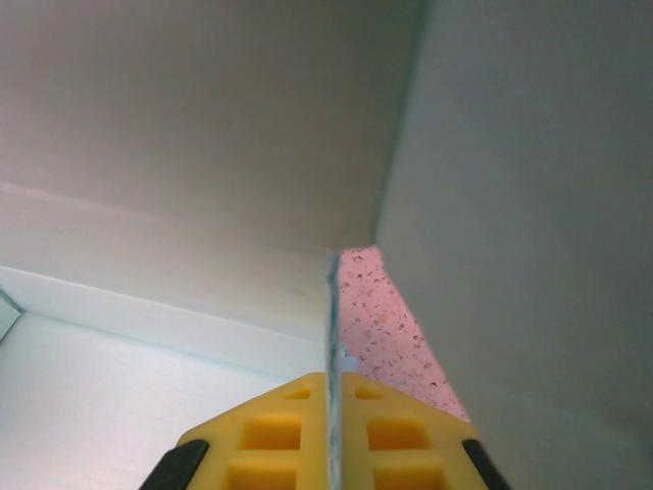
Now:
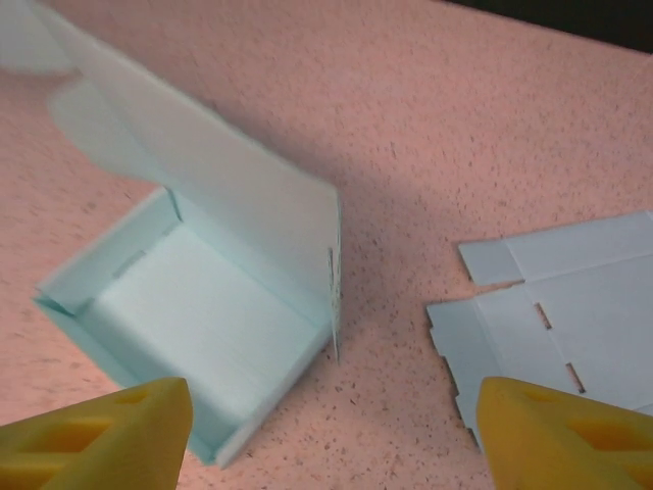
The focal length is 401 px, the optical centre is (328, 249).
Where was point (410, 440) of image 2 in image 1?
out of view
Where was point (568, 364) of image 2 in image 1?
out of view
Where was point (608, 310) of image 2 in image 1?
out of view
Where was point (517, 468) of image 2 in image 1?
on the gripper
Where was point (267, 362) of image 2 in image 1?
hidden
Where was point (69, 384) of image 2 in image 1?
out of view
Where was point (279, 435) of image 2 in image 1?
out of view
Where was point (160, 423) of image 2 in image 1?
on the gripper
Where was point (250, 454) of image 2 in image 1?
out of view
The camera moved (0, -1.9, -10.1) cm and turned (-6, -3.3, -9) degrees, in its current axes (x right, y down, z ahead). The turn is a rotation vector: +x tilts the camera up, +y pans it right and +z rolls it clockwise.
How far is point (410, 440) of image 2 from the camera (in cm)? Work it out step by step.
Same point in image 1: out of view, so can't triangulate
Depth by eye: about 24.4 cm
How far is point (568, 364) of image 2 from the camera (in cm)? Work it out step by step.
Same point in image 1: out of view, so can't triangulate
Depth by eye: about 27.4 cm
